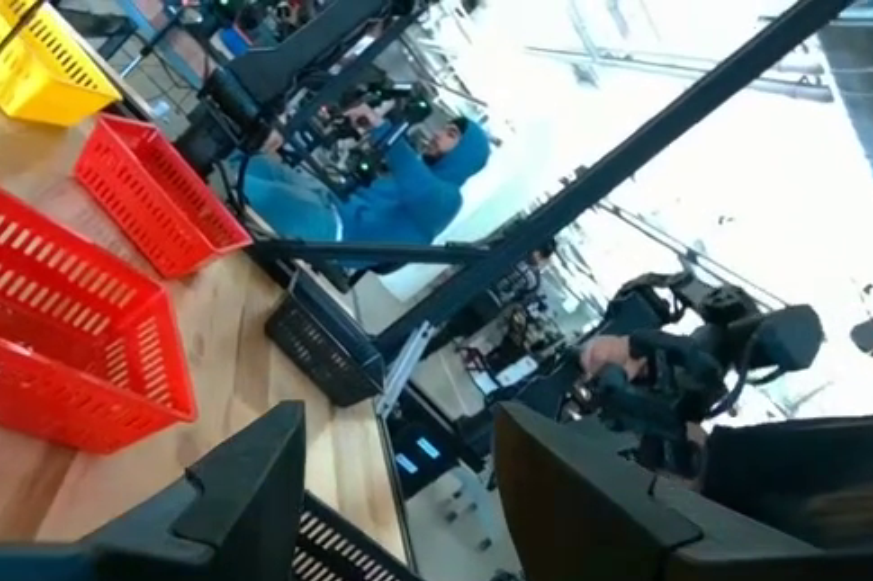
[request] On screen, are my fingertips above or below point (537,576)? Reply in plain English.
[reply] The fingertips appear above point (537,576) in the 2D image.
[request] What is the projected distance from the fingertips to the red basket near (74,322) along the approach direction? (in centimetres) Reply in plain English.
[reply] The approach depth from the fingertips to the red basket near (74,322) is about 24.2 cm.
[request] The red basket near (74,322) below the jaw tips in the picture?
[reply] No.
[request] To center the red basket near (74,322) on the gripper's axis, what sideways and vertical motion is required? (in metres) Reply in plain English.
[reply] The sideways and vertical offset from the gripper's axis to the red basket near (74,322) is 0.186 m left and 0.064 m down.
